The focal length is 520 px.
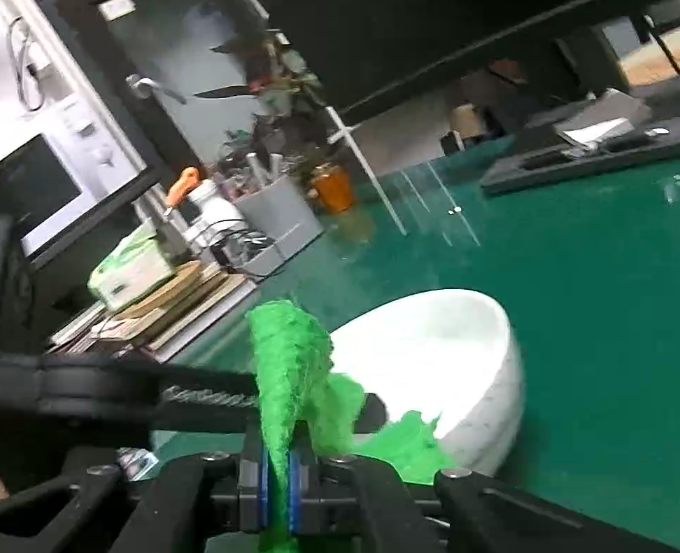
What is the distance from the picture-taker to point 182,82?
1279mm

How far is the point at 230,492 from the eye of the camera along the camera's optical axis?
3.49 inches

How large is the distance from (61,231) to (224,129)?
556 mm

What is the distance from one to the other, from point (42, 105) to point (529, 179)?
121.4cm

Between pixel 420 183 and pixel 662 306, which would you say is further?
pixel 420 183

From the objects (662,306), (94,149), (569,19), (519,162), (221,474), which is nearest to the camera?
(221,474)

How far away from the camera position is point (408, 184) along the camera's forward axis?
0.650m

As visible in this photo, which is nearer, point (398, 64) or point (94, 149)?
point (398, 64)

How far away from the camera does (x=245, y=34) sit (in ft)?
4.563

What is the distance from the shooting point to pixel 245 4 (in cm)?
138.9

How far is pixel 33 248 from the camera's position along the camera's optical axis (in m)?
0.903

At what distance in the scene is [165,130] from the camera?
1.190 m

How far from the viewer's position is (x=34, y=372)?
5.65 inches

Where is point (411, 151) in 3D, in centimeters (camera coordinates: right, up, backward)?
(29.6, 50.6, -206.6)

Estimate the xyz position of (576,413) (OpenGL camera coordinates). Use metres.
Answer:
(0.097, -0.053, -0.191)

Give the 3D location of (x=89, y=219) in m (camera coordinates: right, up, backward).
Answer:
(-0.500, 0.122, -0.962)

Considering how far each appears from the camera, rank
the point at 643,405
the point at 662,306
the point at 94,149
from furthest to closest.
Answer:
the point at 94,149 → the point at 662,306 → the point at 643,405

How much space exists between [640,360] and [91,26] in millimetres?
1344

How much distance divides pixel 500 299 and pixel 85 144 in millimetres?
944

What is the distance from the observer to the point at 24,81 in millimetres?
1102

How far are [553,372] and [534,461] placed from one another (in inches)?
1.99

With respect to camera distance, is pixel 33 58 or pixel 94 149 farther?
pixel 33 58

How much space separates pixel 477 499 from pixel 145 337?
532 millimetres
